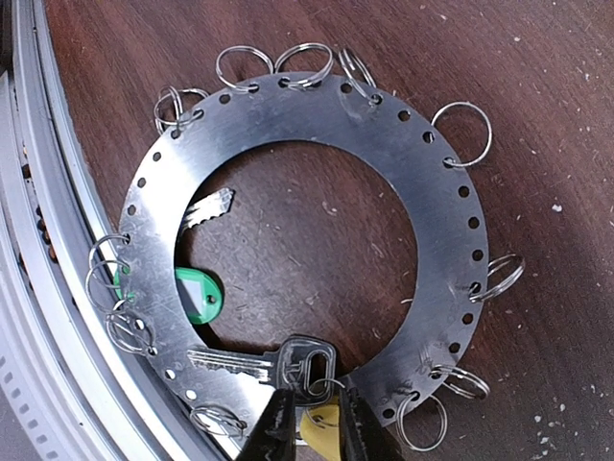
If the gripper were directly over the yellow tag seen at (320, 437) but should be over the key seen at (216, 204), which way should it shift to correct the error, left or right? left
If the photo were read like a map with north at the top, which of the yellow tag seen at (320, 437) or the key seen at (216, 204) would be further south? the yellow tag
To widen the gap between the key seen at (216, 204) and the yellow tag seen at (320, 437) by moving only the yellow tag seen at (320, 437), should it be shoved right or left in the image? right
Starting a slow downward pan at the top of the picture, which would a viewer see before the other: the key seen at (216, 204) or the yellow tag seen at (320, 437)? the key
